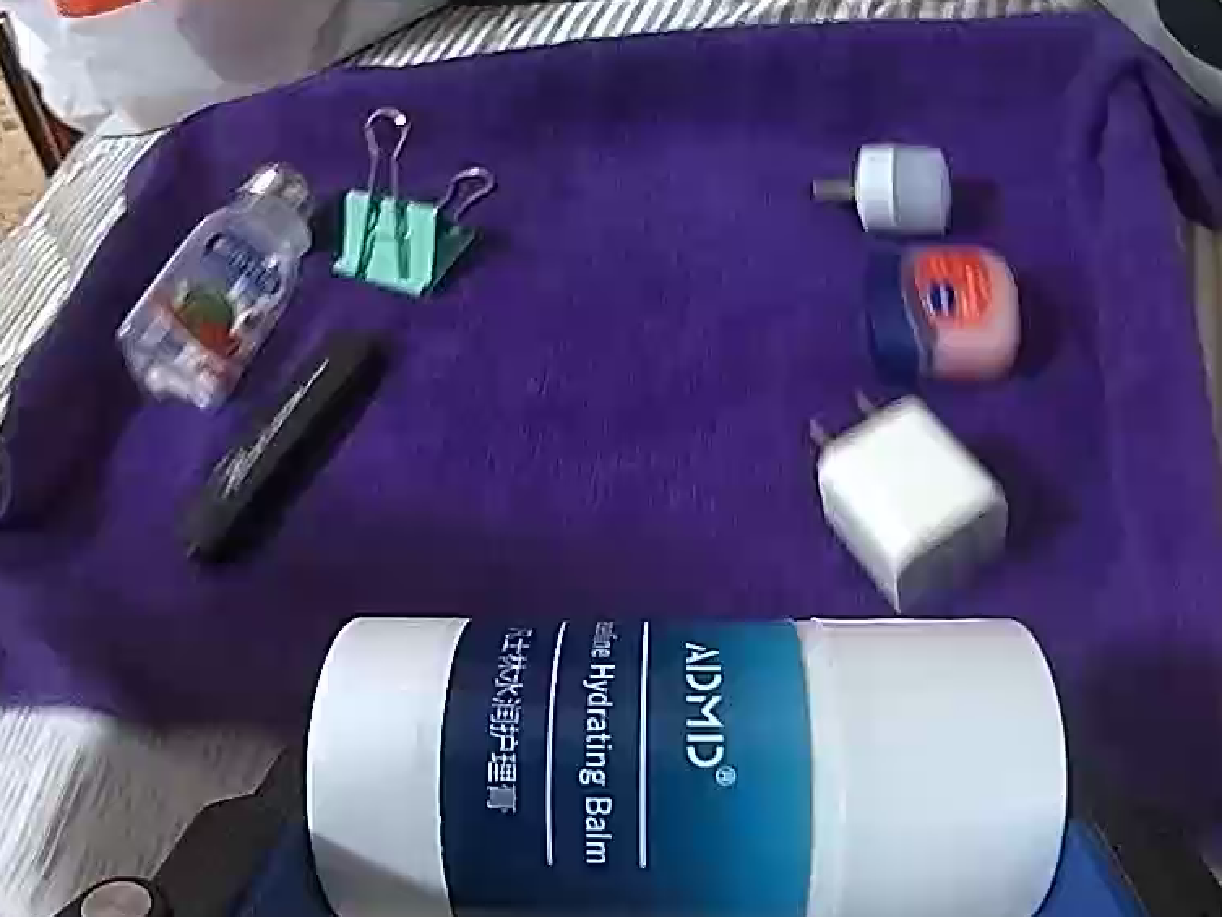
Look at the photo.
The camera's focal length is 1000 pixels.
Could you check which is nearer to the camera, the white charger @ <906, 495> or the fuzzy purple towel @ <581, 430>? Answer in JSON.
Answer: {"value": "white charger"}
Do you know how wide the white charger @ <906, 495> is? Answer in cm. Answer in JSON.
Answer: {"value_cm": 3.0}
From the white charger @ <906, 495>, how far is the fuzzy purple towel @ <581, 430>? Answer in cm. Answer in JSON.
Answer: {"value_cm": 9.1}
